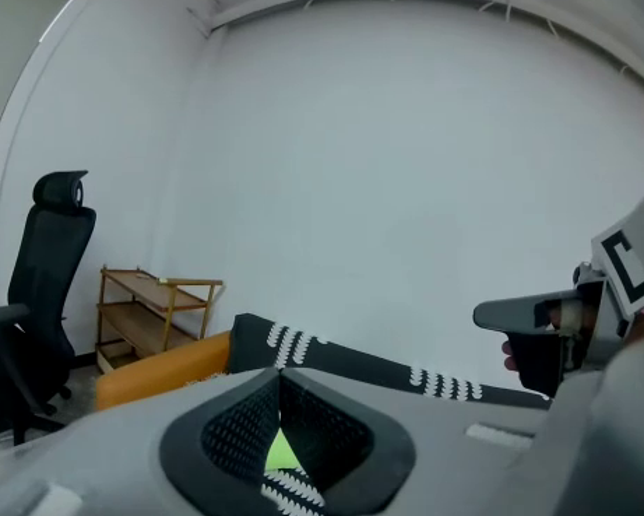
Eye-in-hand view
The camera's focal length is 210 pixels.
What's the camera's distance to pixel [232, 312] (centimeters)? About 93.9 cm.
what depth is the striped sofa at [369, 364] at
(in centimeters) About 76.1 cm.
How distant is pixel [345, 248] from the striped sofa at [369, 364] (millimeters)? About 464 mm.
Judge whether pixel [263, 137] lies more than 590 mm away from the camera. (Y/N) Y.
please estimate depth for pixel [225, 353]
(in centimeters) About 78.0 cm.
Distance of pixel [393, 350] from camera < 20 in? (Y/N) N.
